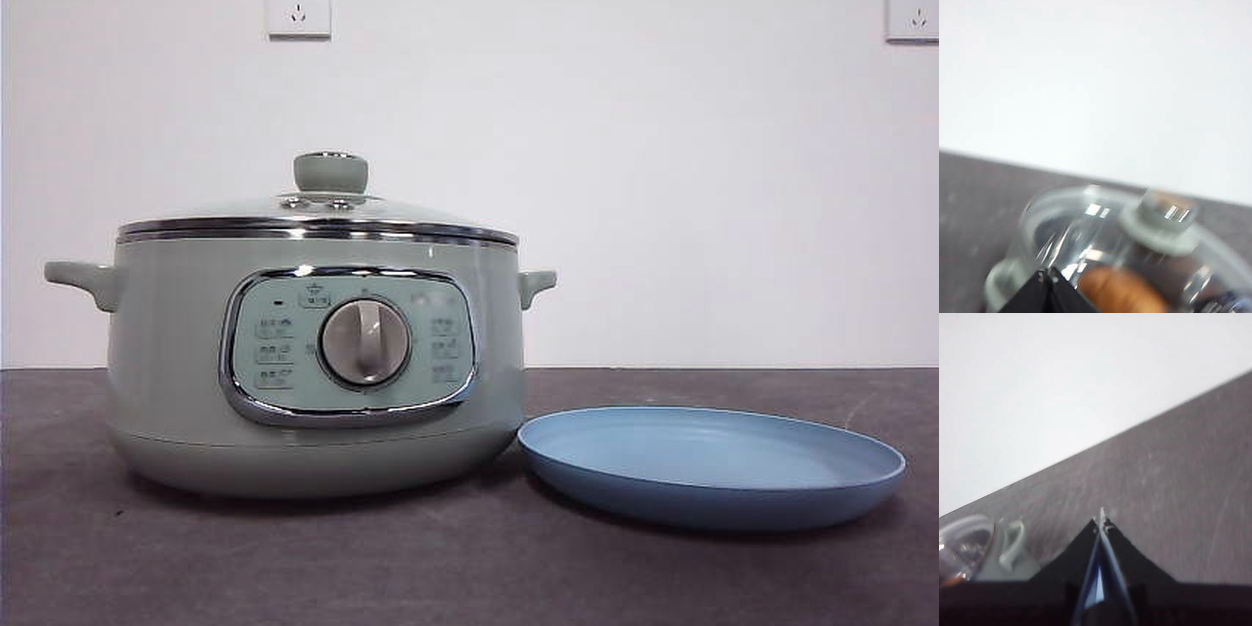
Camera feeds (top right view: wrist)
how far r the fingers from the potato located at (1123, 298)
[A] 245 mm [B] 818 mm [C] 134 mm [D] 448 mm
A
